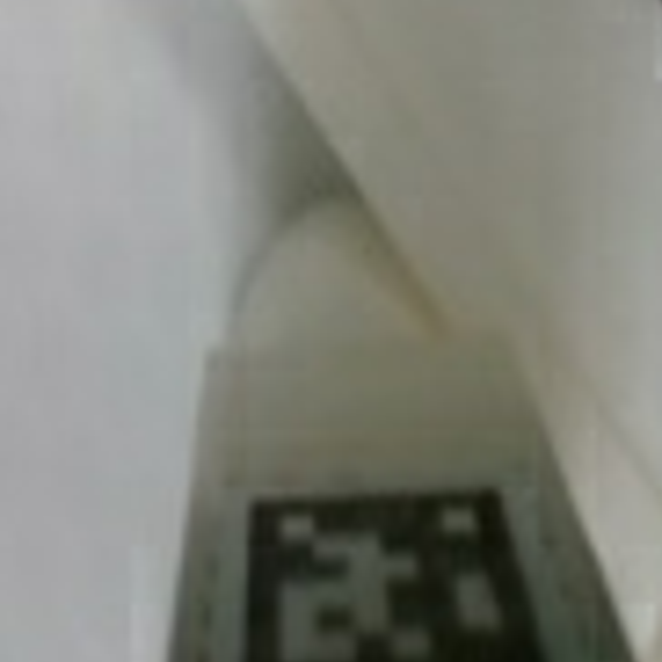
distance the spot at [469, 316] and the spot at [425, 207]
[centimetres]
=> approx. 0.8 cm
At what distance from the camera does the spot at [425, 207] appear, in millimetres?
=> approx. 113 mm
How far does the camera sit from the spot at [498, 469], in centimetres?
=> approx. 8.6 cm
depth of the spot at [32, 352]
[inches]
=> approx. 5.7 in
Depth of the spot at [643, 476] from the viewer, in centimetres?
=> approx. 11.7 cm
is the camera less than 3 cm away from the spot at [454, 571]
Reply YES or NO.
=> NO
